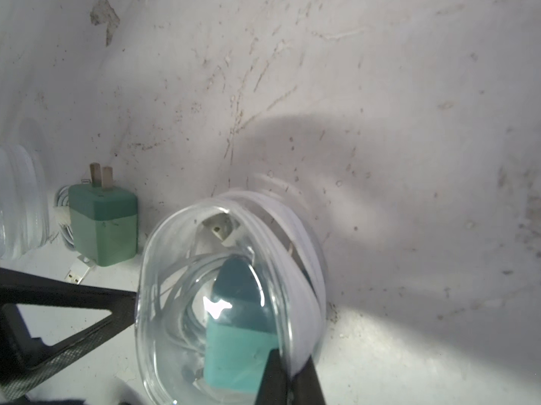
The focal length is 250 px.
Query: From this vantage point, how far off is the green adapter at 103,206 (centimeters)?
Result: 16.1 centimeters
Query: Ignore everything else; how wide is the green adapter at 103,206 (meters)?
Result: 0.044 meters
